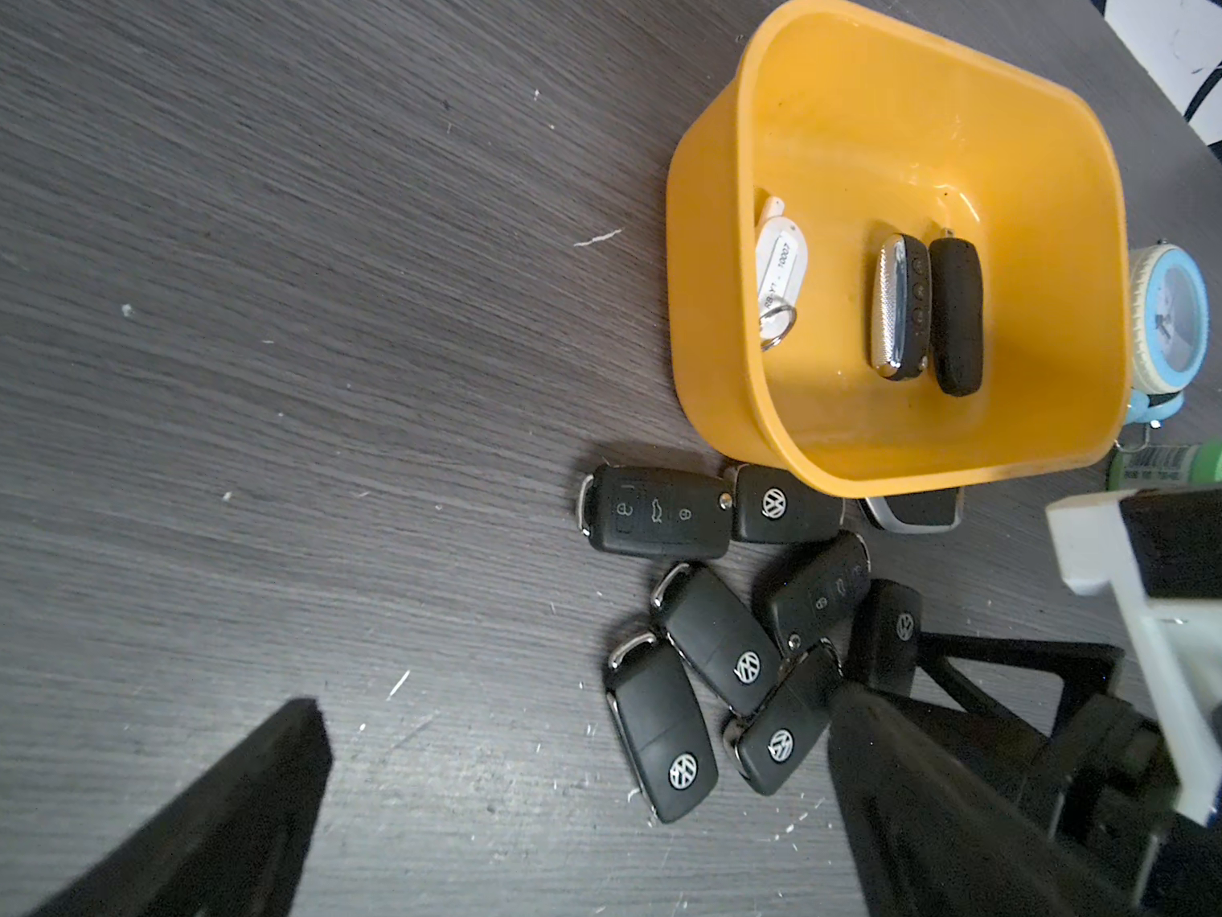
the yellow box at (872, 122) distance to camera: 26.0 centimetres
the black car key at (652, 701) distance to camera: 21.1 centimetres
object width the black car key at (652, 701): 3.3 centimetres
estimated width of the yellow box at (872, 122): 16.8 centimetres
